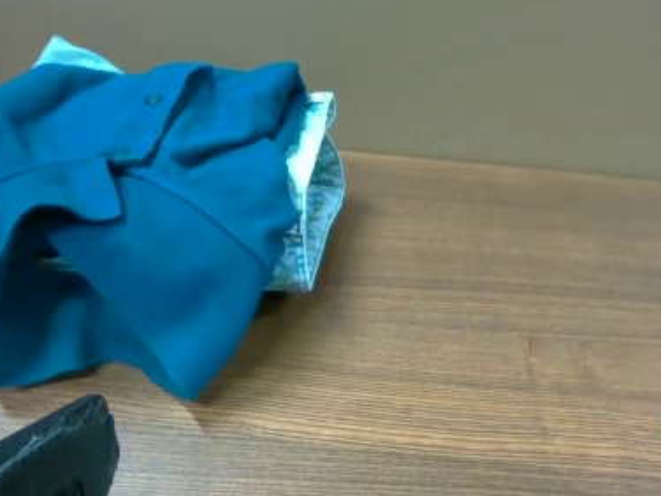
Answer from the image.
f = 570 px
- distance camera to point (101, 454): 10 centimetres
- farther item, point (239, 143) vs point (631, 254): Point (631, 254)
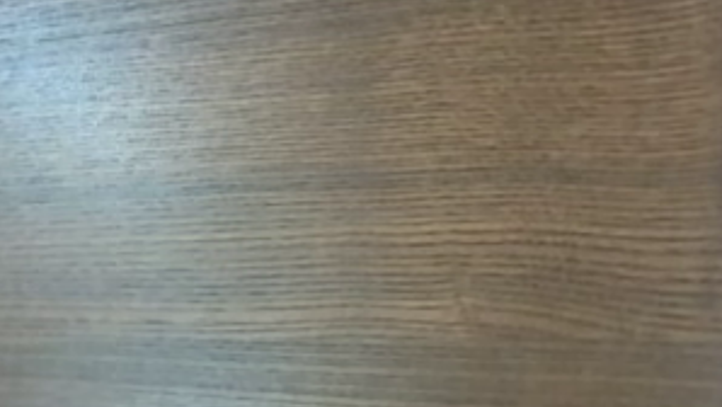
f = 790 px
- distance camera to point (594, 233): 24 centimetres
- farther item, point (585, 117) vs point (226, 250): Point (226, 250)
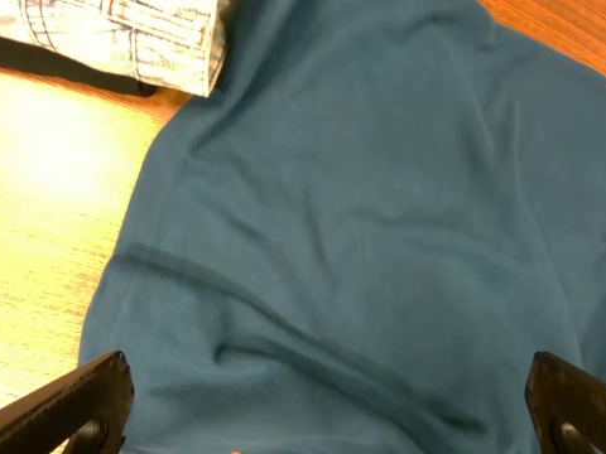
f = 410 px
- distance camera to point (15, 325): 27 centimetres
